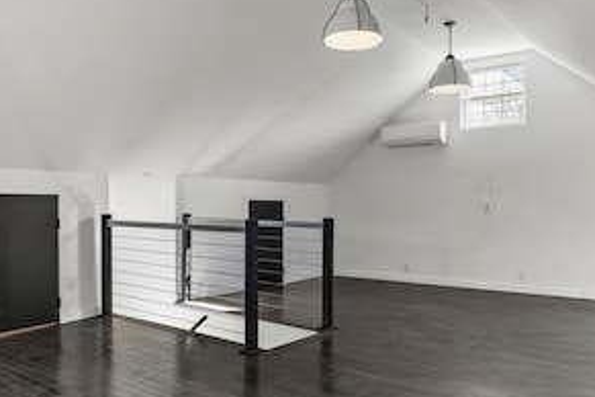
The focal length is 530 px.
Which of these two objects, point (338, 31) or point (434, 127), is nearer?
point (338, 31)

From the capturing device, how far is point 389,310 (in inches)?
255

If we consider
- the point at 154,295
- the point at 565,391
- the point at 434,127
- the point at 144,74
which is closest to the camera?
the point at 565,391

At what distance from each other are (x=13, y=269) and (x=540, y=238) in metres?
6.73

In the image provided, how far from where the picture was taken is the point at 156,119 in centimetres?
554

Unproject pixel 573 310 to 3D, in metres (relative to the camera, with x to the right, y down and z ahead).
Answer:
(3.38, 1.38, 6.43)

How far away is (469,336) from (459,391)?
1.63m

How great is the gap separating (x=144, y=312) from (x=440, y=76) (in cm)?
424

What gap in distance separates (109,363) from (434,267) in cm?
563

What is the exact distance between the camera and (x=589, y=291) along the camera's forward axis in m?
7.12

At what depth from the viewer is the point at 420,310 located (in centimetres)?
647

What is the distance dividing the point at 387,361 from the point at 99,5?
3.58 m

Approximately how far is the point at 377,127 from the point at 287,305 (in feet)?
11.9

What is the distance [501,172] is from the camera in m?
7.87

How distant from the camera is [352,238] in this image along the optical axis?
942cm

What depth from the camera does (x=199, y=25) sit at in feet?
15.0

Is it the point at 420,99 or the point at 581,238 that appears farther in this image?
the point at 420,99

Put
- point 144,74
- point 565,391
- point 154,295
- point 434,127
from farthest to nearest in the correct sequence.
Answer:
point 434,127 > point 154,295 > point 144,74 > point 565,391

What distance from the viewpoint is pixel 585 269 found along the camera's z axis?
7.17 m

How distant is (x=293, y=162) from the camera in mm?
8339

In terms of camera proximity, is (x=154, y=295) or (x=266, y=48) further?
(x=154, y=295)

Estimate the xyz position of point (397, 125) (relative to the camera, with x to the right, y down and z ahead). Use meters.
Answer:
(1.63, -1.16, 8.68)

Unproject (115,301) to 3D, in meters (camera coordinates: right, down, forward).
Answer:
(-2.20, 1.26, 6.28)
